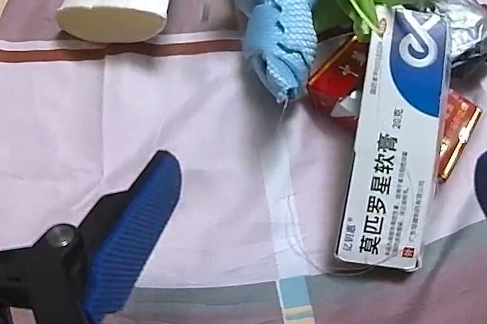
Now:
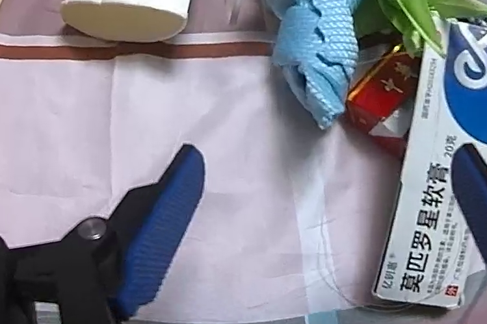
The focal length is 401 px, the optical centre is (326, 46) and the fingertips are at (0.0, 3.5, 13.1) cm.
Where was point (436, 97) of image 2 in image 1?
[383, 76]
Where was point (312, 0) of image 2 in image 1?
out of view
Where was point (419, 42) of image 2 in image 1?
[367, 29]
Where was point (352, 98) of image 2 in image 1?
[312, 82]
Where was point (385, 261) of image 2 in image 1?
[344, 224]
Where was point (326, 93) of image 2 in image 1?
[285, 75]
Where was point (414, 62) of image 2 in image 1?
[366, 48]
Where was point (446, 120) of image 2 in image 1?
[393, 95]
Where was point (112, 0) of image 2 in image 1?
[101, 5]
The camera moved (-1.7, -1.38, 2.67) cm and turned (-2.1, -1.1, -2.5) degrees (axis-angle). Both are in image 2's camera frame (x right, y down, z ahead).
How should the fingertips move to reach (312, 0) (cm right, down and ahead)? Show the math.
Same point in image 1: out of view, so can't triangulate
Estimated depth ≈ 19.8 cm
Right of the camera = (x - centre x) · depth / focal length = (312 - 326) · 19.8 / 401 = -0.7 cm
Down from the camera = (y - centre y) · depth / focal length = (0 - 46) · 19.8 / 401 = -2.3 cm
From the fingertips = (right, down, depth) - fingertips = (-0.7, -2.3, 19.8) - (0.0, 3.5, 13.1) = (-0.7, -5.8, 6.7) cm
If I closed now, would that point be between the fingertips? no
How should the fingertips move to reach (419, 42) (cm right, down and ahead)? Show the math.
Same point in image 1: (367, 29)
Lens distortion: small
Corrected for the turn = (367, 29) rotated by (2.1, 1.1, 2.5) degrees = (376, 16)
Disparity in x = 376 - 419 = -43 px
Pixels from centre = 376 - 326 = 50 px
Depth = (focal length · move right - pixels from centre · move ahead) / disparity = (401 · (-1.7) - 50 · 2.67) / (-43) = (-681.7 - 133.5) / (-43) = -815.2 / (-43) = 19.0 cm
Right of the camera = (x - centre x) · depth / focal length = (419 - 326) · 19.0 / 401 = 4.4 cm
Down from the camera = (y - centre y) · depth / focal length = (42 - 46) · 19.0 / 401 = -0.2 cm
From the fingertips = (right, down, depth) - fingertips = (4.4, -0.2, 19.0) - (0.0, 3.5, 13.1) = (4.4, -3.7, 5.9) cm
If I closed now, would that point be between the fingertips? no
